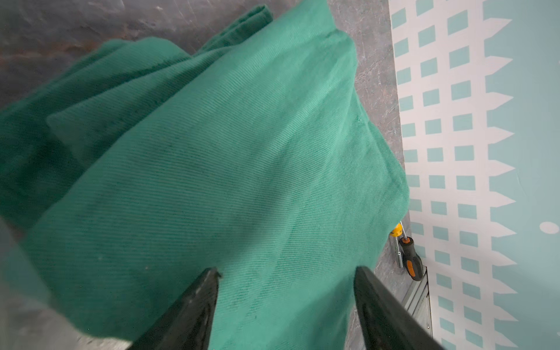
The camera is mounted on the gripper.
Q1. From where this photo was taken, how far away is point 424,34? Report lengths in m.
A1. 0.432 m

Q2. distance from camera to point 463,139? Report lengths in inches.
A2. 16.4 in

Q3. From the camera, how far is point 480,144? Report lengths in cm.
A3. 39.8 cm

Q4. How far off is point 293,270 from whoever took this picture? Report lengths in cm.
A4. 15.2 cm

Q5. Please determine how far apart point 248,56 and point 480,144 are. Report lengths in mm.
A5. 505 mm

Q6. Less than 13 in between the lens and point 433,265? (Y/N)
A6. N

